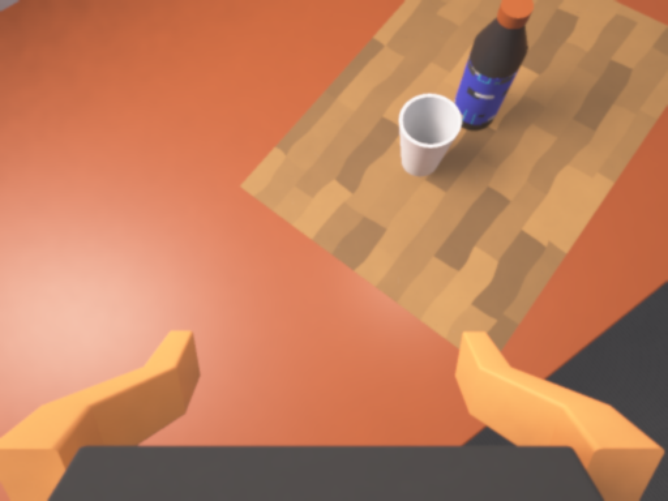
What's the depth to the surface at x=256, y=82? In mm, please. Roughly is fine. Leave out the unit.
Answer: 596
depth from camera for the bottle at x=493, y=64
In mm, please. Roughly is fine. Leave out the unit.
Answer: 435
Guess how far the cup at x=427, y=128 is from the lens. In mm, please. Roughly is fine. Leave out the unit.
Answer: 514
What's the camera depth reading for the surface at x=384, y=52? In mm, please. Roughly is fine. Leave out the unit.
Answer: 594
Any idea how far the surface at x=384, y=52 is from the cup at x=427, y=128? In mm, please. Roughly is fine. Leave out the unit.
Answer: 159
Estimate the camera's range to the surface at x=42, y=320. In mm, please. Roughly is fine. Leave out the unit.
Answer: 518
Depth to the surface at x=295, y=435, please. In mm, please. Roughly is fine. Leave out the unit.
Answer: 460
